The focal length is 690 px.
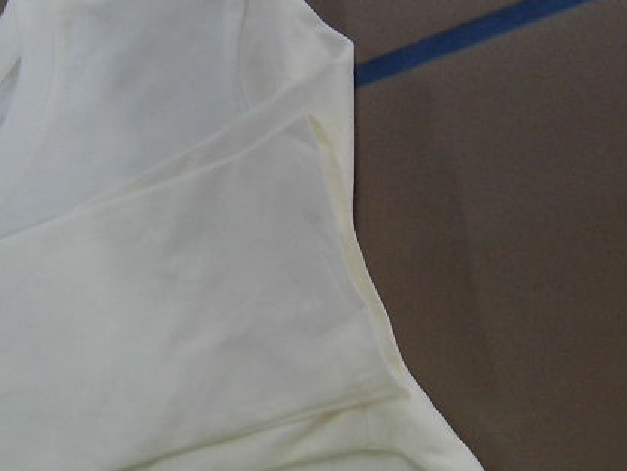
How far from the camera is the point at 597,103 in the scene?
0.940 feet

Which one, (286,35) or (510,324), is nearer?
(510,324)

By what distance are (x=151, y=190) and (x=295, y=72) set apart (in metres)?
0.089

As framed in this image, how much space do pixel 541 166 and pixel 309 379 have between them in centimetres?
13.4

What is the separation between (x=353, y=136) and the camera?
1.012ft

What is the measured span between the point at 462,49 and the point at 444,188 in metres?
0.058

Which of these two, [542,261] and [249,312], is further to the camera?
[249,312]

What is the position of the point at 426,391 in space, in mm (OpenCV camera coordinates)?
(49, 67, 297)

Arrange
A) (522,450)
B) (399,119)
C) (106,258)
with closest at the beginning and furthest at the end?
(522,450), (399,119), (106,258)

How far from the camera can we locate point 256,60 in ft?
1.061

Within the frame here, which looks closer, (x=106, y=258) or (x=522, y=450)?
(x=522, y=450)

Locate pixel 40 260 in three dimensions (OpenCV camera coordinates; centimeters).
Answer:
(-14.1, 1.3, 34.8)

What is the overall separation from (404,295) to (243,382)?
0.276 feet

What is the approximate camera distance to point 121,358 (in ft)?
1.092

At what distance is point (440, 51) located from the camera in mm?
304

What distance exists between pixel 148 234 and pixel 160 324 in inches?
1.73

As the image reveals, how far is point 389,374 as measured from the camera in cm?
30.1

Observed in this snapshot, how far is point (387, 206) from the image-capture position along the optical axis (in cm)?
30.7

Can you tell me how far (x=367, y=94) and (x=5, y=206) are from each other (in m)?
0.197

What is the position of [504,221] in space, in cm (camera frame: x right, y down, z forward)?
(7.9, -0.6, 29.3)

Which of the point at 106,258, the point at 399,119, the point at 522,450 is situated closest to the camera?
the point at 522,450

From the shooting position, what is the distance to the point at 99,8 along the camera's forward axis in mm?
349

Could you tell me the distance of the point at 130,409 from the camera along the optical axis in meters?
0.330
